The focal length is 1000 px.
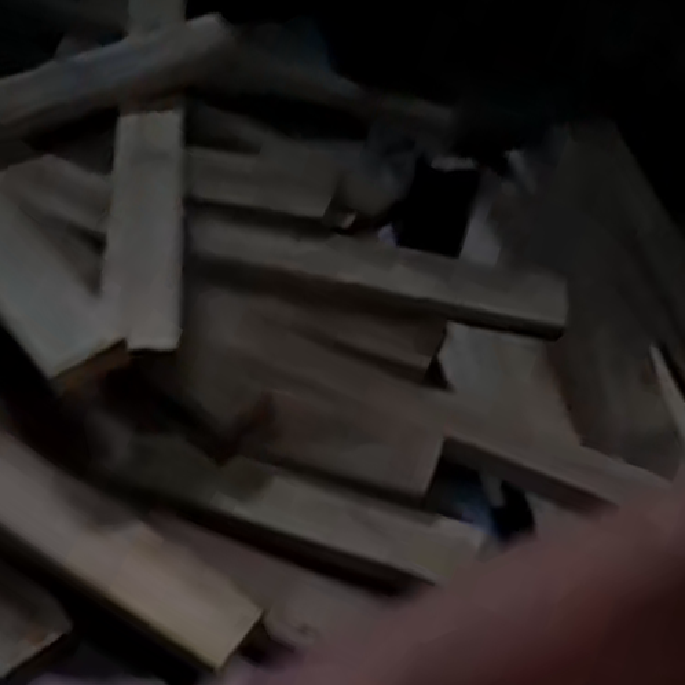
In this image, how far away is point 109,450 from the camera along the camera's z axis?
25.08 inches

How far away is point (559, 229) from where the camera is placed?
1180 millimetres

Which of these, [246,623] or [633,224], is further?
[633,224]

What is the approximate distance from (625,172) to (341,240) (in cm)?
68.9

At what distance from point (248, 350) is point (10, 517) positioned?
20.8 centimetres

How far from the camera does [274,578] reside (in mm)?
584

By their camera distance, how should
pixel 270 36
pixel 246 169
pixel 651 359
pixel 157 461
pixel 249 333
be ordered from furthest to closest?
pixel 270 36
pixel 651 359
pixel 246 169
pixel 249 333
pixel 157 461

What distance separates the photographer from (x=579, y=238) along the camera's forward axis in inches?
46.15

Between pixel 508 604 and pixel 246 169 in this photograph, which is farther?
pixel 246 169

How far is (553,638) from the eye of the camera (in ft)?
1.26

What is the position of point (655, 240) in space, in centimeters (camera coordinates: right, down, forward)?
(36.3, -11.8, 122.7)

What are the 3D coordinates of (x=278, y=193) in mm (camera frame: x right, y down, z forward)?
(-49, -112, 767)

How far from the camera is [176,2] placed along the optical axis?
939 millimetres

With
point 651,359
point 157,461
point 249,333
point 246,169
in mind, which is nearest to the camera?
point 157,461

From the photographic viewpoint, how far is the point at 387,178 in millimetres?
1096

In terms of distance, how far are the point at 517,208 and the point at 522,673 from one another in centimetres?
81.9

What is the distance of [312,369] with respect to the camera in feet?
2.27

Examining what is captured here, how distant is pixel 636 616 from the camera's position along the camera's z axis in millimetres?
371

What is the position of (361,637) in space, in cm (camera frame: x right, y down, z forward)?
(1.1, 16.8, 56.7)

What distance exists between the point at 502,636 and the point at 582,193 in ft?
3.51

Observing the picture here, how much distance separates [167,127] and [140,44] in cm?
12.9

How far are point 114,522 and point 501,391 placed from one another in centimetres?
45.1

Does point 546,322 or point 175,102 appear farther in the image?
point 175,102
